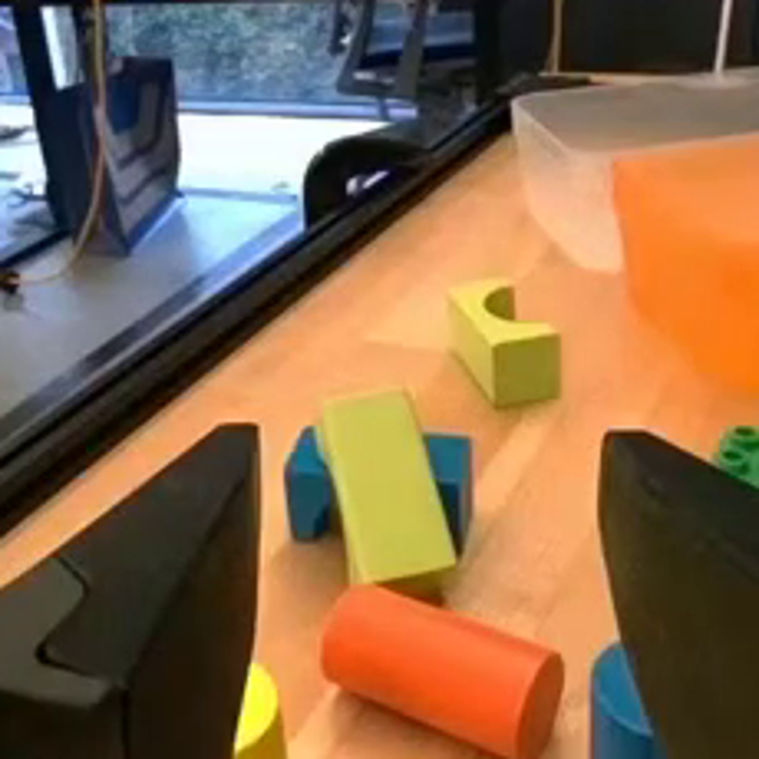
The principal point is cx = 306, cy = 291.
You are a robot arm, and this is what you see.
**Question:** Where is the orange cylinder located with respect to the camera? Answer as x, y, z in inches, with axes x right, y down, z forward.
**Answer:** (1.2, 3.8, 11.1)

